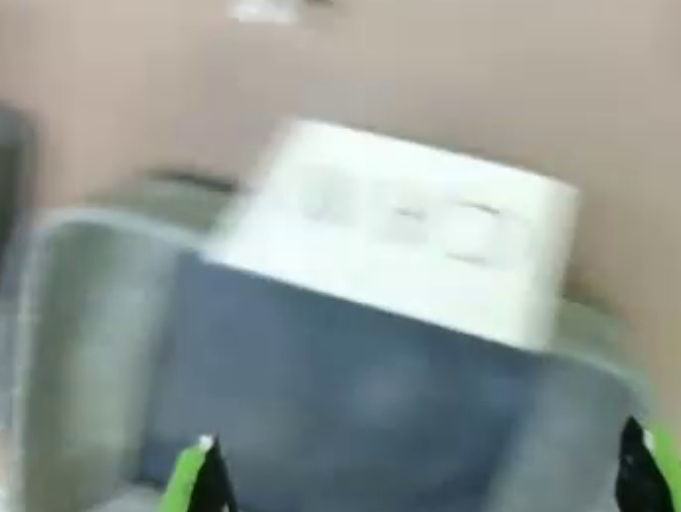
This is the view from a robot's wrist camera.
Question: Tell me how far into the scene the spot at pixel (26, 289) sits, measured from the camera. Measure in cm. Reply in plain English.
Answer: The depth of the spot at pixel (26, 289) is 30.4 centimetres.

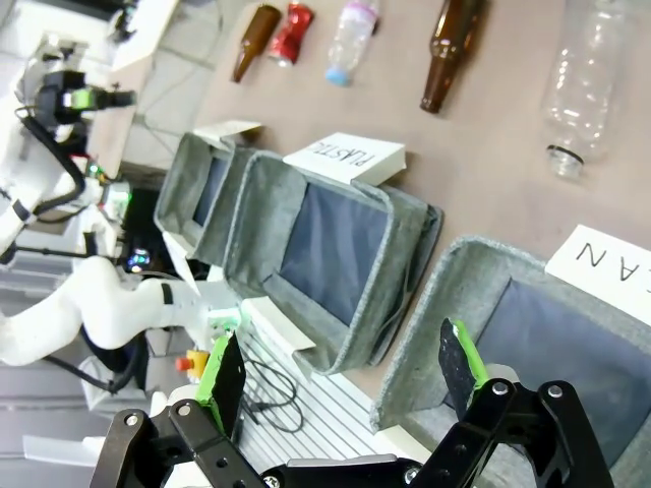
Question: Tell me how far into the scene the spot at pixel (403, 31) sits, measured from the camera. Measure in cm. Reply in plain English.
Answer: The depth of the spot at pixel (403, 31) is 48.5 centimetres.

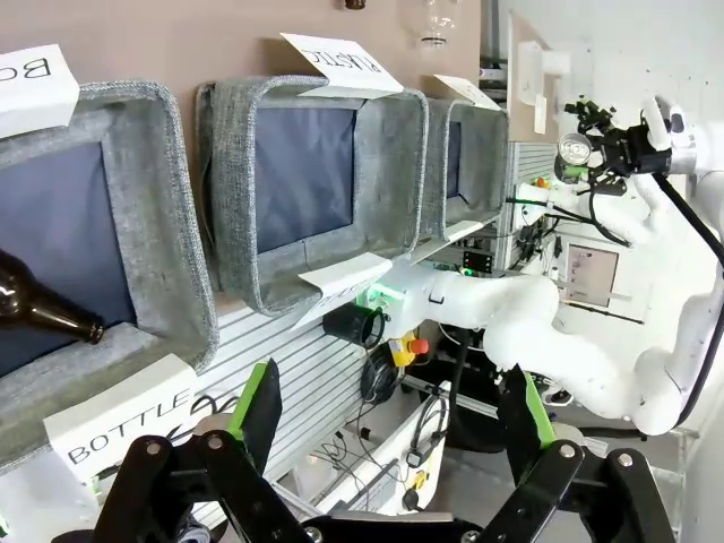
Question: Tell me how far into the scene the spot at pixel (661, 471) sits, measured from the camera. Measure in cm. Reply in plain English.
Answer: The depth of the spot at pixel (661, 471) is 241.6 centimetres.

